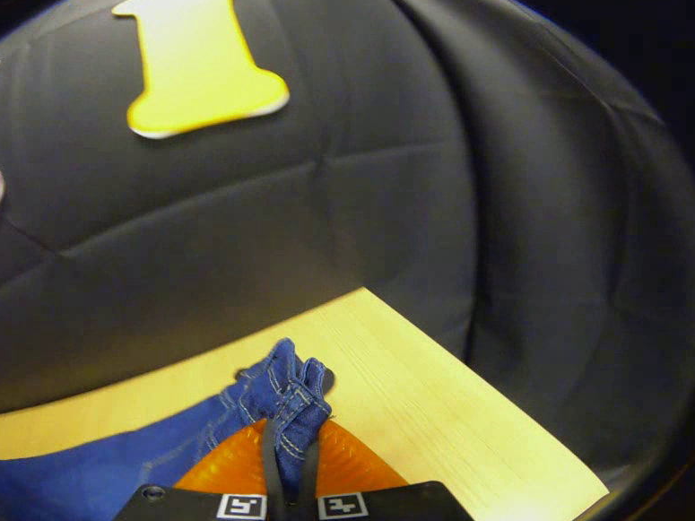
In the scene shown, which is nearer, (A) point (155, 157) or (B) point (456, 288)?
(A) point (155, 157)

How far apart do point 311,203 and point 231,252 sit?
0.140 meters

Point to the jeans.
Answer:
(284,393)

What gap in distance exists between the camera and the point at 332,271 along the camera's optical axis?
0.476 m

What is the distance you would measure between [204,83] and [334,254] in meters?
0.350

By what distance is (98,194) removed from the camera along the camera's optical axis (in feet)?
0.786

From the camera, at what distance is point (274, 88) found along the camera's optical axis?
310 millimetres

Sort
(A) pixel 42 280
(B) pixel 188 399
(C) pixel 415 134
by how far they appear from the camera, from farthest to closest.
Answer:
1. (C) pixel 415 134
2. (B) pixel 188 399
3. (A) pixel 42 280

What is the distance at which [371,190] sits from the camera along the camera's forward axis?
17.86 inches

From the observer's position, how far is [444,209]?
1.805 ft

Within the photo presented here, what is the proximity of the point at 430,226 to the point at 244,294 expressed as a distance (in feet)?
1.253

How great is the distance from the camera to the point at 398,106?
0.426 m

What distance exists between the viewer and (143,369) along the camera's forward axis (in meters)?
0.355

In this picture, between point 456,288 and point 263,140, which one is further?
point 456,288

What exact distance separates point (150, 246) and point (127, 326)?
0.150 metres

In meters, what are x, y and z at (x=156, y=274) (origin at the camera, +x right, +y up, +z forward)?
(-0.252, -0.016, 0.319)

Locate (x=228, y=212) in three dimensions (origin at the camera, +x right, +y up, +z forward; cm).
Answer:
(-15.2, 7.5, 34.6)

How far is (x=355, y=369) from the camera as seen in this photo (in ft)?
1.207
